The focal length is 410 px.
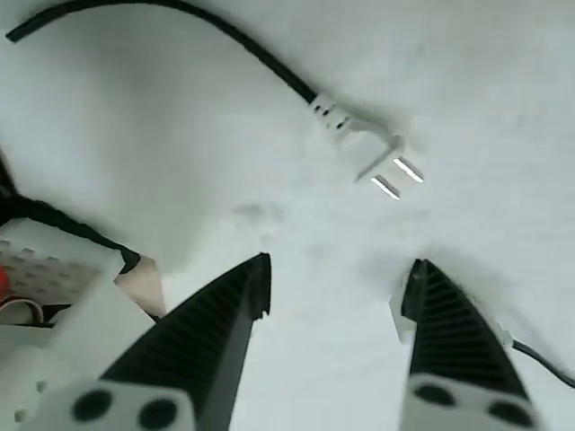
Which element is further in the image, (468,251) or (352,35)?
(468,251)

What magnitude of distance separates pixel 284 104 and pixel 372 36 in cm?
4.2

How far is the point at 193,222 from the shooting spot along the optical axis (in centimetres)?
19.3

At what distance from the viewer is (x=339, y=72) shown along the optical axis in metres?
0.160

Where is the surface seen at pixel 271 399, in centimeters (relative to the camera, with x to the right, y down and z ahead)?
(-0.7, 11.5, 24.9)

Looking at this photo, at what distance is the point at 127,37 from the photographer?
15.6 cm

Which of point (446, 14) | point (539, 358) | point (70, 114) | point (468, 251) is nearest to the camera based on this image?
point (446, 14)

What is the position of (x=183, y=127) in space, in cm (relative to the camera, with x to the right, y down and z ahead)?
(-4.2, -3.4, 17.2)

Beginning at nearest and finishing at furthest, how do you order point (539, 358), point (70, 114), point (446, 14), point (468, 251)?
point (446, 14)
point (70, 114)
point (468, 251)
point (539, 358)

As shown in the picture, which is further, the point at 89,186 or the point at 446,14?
the point at 89,186

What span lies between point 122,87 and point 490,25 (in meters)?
0.143

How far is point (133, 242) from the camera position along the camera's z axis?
0.200 m

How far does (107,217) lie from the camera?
0.193 m

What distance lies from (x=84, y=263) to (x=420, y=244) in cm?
15.7

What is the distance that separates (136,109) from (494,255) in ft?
0.578

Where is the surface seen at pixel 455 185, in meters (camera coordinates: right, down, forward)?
(0.076, -0.011, 0.180)

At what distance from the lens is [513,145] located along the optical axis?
17.2cm

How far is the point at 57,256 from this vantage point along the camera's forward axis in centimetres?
18.4

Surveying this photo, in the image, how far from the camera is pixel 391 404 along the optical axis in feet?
0.814

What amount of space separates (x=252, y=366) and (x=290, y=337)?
3.2 cm

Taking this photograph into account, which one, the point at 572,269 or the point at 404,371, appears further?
the point at 404,371

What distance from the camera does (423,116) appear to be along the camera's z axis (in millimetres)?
167

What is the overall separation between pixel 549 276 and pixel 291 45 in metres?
0.166
